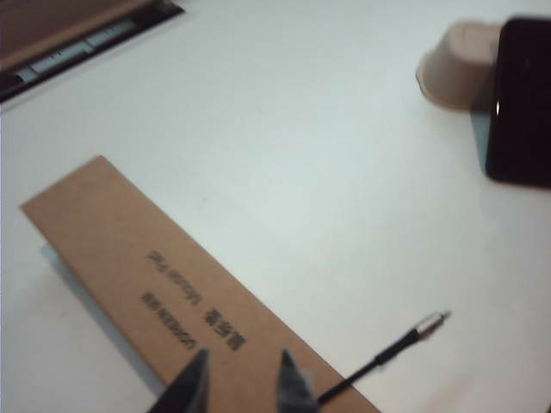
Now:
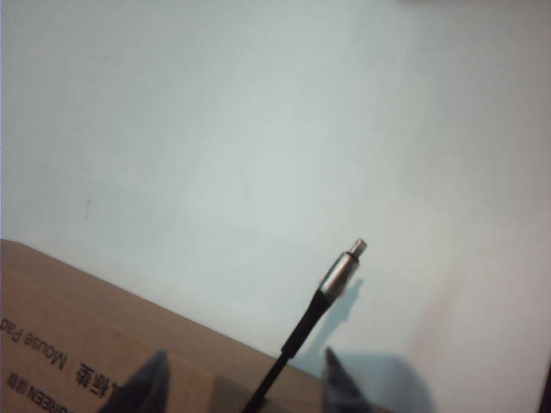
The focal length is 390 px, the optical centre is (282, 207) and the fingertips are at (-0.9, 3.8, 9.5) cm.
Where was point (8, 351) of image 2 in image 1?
[151, 275]
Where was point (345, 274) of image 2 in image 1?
[433, 327]
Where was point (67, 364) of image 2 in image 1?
[201, 304]
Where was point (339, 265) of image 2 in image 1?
[432, 319]
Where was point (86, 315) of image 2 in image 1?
[227, 277]
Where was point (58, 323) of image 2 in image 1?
[202, 272]
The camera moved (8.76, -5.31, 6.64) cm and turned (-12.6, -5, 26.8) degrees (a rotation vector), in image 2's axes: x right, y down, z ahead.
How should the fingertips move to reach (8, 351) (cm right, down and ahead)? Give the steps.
In image 1: (151, 275)
Lens distortion: small
With the camera's turn undone = (151, 275) rotated by (12.6, 5, -26.8) degrees = (213, 232)
Parallax in x = 213 - 8 = 205 px
Pixels from centre = 213 - 282 = -69 px
Depth = (focal length × move right - pixels from centre × move ahead) / parallax = (390 × 8.76 - (-69) × 6.64) / 205 = (3416.4 - (-458.16)) / 205 = 3874.56 / 205 = 18.9 cm
Right of the camera = (x - centre x) × depth / focal length = (8 - 282) × 18.9 / 390 = -13.3 cm
Down from the camera = (y - centre y) × depth / focal length = (351 - 207) × 18.9 / 390 = 7.0 cm
From the fingertips = (right, down, depth) - fingertips = (-13.3, 7.0, 18.9) - (-0.9, 3.8, 9.5) = (-12.4, 3.2, 9.4) cm
Is that point where the fingertips would close? no
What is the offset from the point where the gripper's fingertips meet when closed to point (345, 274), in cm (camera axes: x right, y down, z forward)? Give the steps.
In image 1: (433, 327)
Lens distortion: small
With the camera's turn undone = (433, 327) rotated by (12.6, 5, -26.8) degrees = (488, 155)
Parallax in x = 488 - 345 = 143 px
Pixels from centre = 488 - 282 = 206 px
Depth = (focal length × move right - pixels from centre × move ahead) / parallax = (390 × 8.76 - 206 × 6.64) / 143 = (3416.4 - 1367.84) / 143 = 2048.56 / 143 = 14.3 cm
Right of the camera = (x - centre x) × depth / focal length = (345 - 282) × 14.3 / 390 = 2.3 cm
Down from the camera = (y - centre y) × depth / focal length = (274 - 207) × 14.3 / 390 = 2.5 cm
From the fingertips = (right, down, depth) - fingertips = (2.3, 2.5, 14.3) - (-0.9, 3.8, 9.5) = (3.2, -1.3, 4.8) cm
Is that point where the fingertips would close? no
